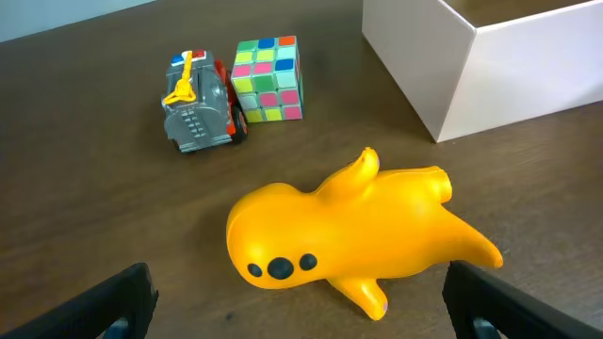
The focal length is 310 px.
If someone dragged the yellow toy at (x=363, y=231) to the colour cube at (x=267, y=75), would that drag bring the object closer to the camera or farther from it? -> Farther
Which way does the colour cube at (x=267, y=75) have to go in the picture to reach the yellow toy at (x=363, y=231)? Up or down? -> Down
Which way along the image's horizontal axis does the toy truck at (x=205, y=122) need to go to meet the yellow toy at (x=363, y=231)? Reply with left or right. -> Right
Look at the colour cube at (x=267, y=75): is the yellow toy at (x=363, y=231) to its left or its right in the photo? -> Right
